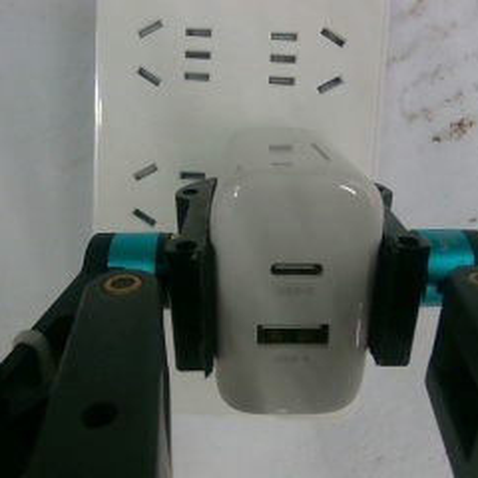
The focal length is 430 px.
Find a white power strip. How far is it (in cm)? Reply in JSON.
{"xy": [220, 66], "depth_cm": 12.8}
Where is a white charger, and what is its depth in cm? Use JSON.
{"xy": [295, 216], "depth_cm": 8.0}
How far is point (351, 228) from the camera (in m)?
0.08
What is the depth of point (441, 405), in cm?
7.6
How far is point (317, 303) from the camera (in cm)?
8.6
